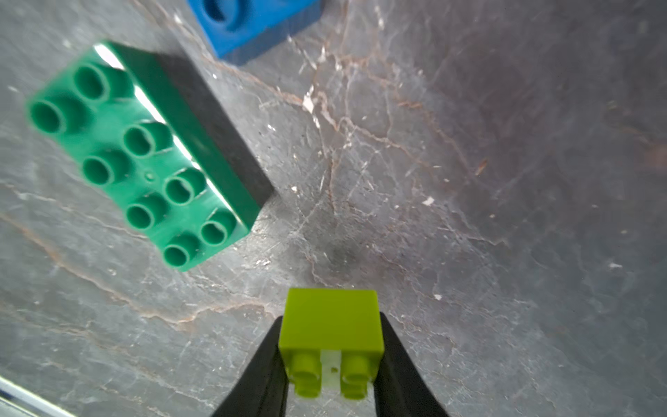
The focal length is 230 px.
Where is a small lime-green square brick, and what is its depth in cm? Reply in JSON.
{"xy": [330, 343], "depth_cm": 7.8}
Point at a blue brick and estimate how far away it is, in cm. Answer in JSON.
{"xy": [244, 26], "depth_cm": 6.1}
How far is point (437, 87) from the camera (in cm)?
8.7
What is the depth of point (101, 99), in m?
0.06
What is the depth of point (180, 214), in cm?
7.9
